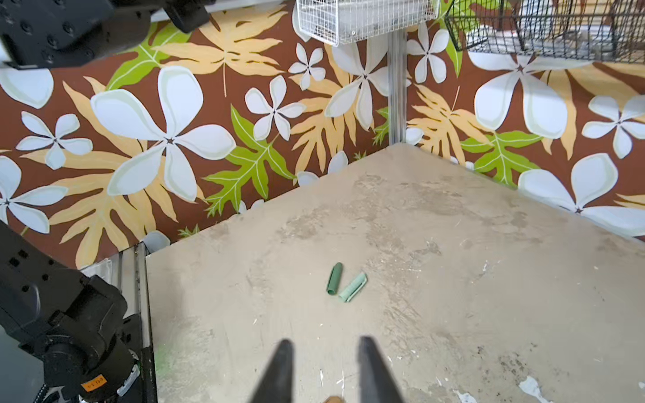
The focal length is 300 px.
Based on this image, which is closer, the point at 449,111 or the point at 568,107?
the point at 568,107

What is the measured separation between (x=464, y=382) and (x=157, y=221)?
0.63 metres

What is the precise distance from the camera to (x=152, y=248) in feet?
2.25

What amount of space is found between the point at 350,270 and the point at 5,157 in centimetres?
59.6

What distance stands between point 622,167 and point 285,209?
61.7cm

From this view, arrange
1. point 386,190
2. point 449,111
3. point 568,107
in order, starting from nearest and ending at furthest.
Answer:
point 568,107
point 386,190
point 449,111

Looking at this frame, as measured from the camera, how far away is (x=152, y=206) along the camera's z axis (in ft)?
2.12

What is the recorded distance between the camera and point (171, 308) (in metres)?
0.52

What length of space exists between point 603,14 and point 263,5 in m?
0.56

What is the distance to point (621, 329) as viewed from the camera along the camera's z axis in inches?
15.07

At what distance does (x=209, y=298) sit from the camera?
521 mm

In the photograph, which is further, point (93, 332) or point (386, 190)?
point (386, 190)

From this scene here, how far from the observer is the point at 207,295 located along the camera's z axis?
526mm

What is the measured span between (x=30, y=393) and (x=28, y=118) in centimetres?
38.6

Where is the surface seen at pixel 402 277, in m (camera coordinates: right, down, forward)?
(0.130, 0.114, 0.494)

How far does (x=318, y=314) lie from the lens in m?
0.46

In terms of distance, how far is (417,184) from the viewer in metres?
0.70

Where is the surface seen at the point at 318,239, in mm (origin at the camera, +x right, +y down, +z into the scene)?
(-8, 68, 598)

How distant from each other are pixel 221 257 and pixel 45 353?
0.29 metres

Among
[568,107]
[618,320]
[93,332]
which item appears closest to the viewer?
[93,332]

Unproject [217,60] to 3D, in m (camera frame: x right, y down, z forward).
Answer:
(-0.211, -0.267, 0.593)

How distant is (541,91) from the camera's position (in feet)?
1.81

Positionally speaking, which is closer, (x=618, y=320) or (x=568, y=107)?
(x=618, y=320)
